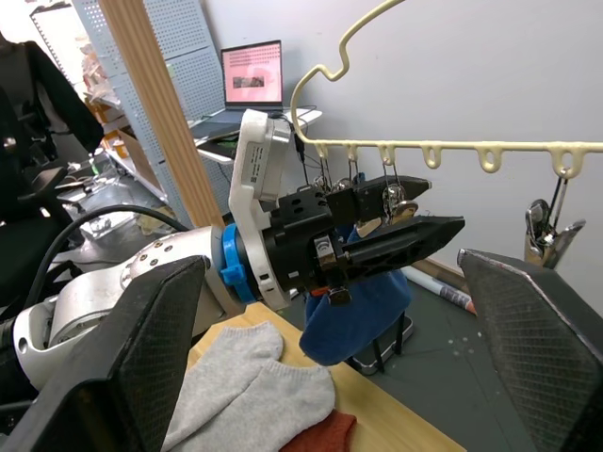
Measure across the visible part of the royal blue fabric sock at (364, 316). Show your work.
True span ≈ 9.8 cm
Opposite edges: (302, 336), (409, 303)
Span in the image = √((409 - 302)² + (336 - 303)²) = 112 px
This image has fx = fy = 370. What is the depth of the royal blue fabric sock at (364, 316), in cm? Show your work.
Distance = focal length × true span / span in the image = 370 × 9.8 / 112 = 32.4 cm
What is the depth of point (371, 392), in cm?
37.8
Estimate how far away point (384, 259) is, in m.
0.204
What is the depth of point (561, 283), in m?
0.074
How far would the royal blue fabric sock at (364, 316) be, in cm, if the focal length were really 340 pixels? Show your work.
Distance = focal length × true span / span in the image = 340 × 9.8 / 112 = 29.8 cm
